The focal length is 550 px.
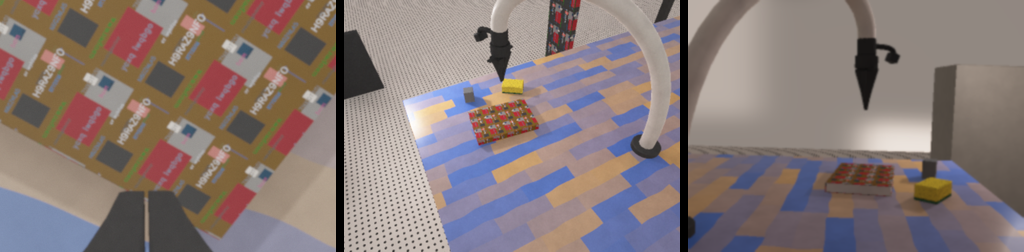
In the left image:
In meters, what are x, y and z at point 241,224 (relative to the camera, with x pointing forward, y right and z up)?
(0.356, 0.048, -0.064)

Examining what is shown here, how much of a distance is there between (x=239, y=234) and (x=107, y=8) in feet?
0.565

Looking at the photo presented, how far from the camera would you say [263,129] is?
0.306 m

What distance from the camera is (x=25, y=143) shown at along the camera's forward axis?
1.070 ft

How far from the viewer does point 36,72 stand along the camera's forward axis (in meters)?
0.287

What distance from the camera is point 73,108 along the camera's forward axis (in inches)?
11.63

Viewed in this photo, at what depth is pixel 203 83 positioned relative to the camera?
0.966ft

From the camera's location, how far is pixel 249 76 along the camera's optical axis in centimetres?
29.5

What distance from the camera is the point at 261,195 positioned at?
34.9cm

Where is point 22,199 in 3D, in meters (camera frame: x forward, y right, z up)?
(0.340, -0.092, -0.046)

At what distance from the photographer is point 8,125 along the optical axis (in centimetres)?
29.7

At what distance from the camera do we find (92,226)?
35.0 centimetres

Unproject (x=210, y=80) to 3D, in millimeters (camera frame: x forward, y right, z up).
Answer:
(294, 23, 24)
